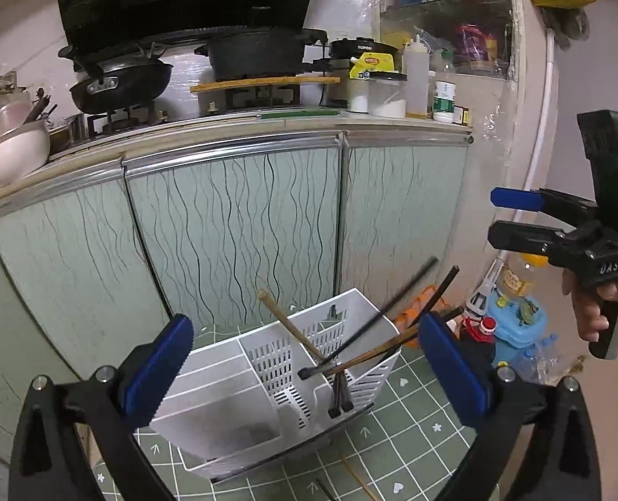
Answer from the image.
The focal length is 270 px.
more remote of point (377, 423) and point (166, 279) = point (166, 279)
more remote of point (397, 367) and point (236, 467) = point (397, 367)
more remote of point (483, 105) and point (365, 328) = point (483, 105)
